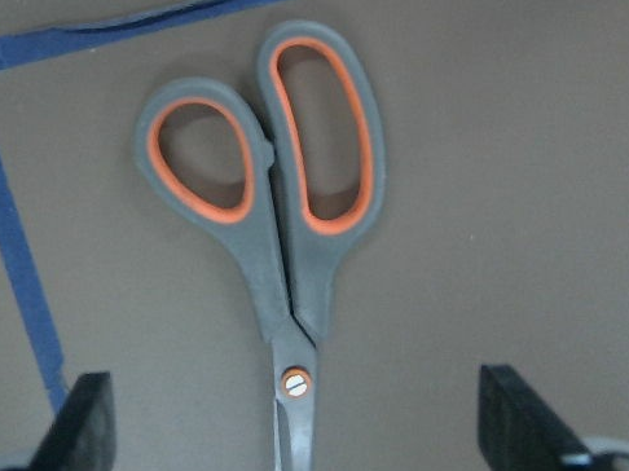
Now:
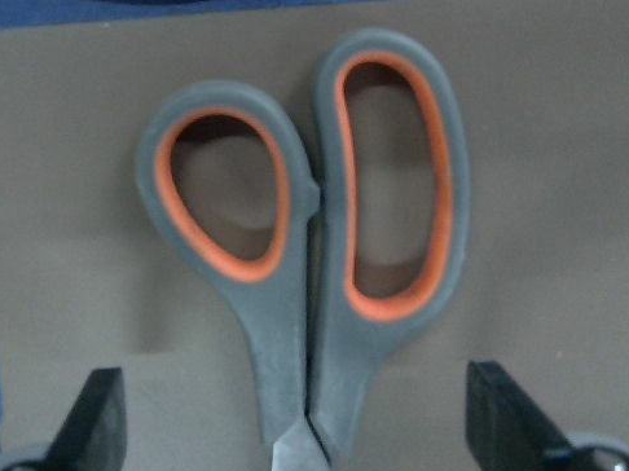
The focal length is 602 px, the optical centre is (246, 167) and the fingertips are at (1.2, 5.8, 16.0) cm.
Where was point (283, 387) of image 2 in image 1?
[270, 296]
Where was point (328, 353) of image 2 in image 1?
[299, 265]
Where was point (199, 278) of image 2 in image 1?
[195, 228]
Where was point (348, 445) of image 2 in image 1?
[326, 331]
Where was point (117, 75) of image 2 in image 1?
[107, 87]
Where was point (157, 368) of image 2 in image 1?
[175, 302]
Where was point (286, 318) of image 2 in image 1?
[264, 245]
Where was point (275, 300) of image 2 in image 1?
[253, 233]
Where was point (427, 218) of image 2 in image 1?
[356, 153]
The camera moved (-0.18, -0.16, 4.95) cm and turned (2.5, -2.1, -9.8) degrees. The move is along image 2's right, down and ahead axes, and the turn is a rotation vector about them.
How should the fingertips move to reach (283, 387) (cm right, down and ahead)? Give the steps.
Same point in image 1: (270, 296)
Lens distortion: small
Corrected for the turn = (270, 296) rotated by (-2.5, 2.1, 9.8) degrees = (268, 328)
Shift in y = 328 - 387 = -59 px
Pixels from centre = 328 - 167 = 161 px
Depth = (focal length * move down - pixels from centre * move ahead) / shift = (602 * (-0.16) - 161 * 4.95) / (-59) = (-96.32 - 796.95) / (-59) = -893.27 / (-59) = 15.1 cm
Right of the camera = (x - centre x) * depth / focal length = (283 - 246) * 15.1 / 602 = 0.9 cm
Down from the camera = (y - centre y) * depth / focal length = (387 - 167) * 15.1 / 602 = 5.5 cm
From the fingertips = (right, down, depth) - fingertips = (0.9, 5.5, 15.1) - (1.2, 5.8, 16.0) = (-0.3, -0.3, -0.9) cm
Would the fingertips close on that exact spot? yes
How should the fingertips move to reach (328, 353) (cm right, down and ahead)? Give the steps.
Same point in image 1: (299, 265)
Lens distortion: small
Corrected for the turn = (299, 265) rotated by (-2.5, 2.1, 9.8) degrees = (302, 302)
Shift in y = 302 - 353 = -51 px
Pixels from centre = 302 - 167 = 135 px
Depth = (focal length * move down - pixels from centre * move ahead) / shift = (602 * (-0.16) - 135 * 4.95) / (-51) = (-96.32 - 668.25) / (-51) = -764.57 / (-51) = 15.0 cm
Right of the camera = (x - centre x) * depth / focal length = (328 - 246) * 15.0 / 602 = 2.0 cm
Down from the camera = (y - centre y) * depth / focal length = (353 - 167) * 15.0 / 602 = 4.6 cm
From the fingertips = (right, down, depth) - fingertips = (2.0, 4.6, 15.0) - (1.2, 5.8, 16.0) = (0.8, -1.2, -1.0) cm
Would the fingertips close on that exact spot? maybe
